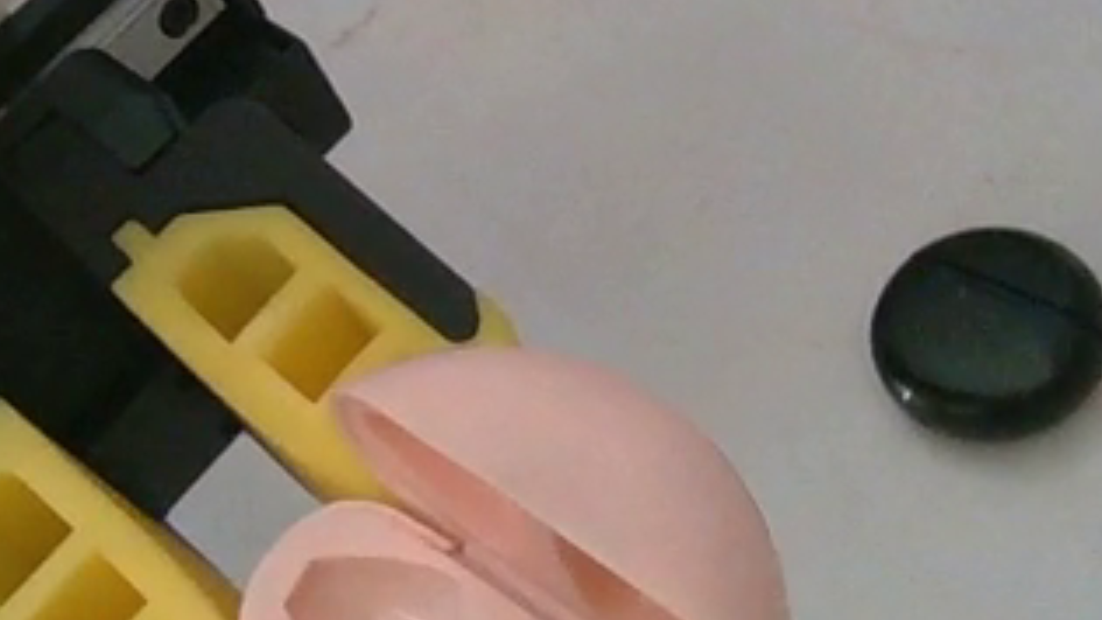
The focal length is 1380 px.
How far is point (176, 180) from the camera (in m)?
0.151
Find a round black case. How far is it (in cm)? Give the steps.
Location: (991, 331)
Opposite edges: (912, 415), (1073, 254)
Size in pixels = sqrt((1073 - 912)**2 + (415 - 254)**2) = 228 px
Real size ~ 4.9 cm
Distance from the camera = focal length * real size / size in pixels = 1380 * 4.9 / 228 = 29.7 cm
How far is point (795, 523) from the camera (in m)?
0.314
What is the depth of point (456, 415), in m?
0.114
